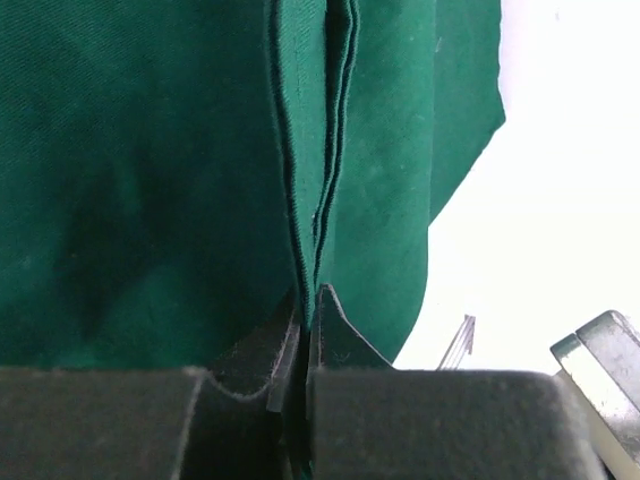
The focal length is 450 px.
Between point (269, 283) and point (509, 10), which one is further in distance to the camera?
point (509, 10)

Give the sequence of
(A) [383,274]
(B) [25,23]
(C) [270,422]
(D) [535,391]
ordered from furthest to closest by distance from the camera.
(A) [383,274], (B) [25,23], (C) [270,422], (D) [535,391]

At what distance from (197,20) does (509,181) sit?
1.891 feet

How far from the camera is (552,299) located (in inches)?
27.04

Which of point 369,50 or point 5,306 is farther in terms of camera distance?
point 369,50

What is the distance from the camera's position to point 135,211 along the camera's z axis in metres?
0.157

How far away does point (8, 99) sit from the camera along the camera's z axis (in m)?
0.124

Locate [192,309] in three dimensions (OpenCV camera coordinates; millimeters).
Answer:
(-49, 27, 171)

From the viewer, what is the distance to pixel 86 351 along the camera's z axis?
0.152 metres

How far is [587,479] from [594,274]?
71.8 cm

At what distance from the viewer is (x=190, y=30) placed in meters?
0.157

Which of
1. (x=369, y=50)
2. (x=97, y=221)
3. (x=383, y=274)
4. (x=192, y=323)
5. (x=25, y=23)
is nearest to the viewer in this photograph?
(x=25, y=23)

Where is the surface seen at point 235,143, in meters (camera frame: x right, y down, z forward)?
(-0.032, -0.037, 0.170)

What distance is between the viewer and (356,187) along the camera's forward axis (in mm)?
217

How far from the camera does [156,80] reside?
0.154 m

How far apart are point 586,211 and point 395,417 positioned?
67.5 centimetres

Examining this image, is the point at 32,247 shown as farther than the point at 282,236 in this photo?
No

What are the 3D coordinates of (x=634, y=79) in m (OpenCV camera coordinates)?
(0.369, -0.188, 0.502)

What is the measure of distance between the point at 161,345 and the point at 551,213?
1.996ft

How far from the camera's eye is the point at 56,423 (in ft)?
0.104

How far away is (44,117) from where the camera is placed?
13.2 cm

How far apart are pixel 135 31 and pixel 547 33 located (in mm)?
543

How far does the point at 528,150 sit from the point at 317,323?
59.1 centimetres
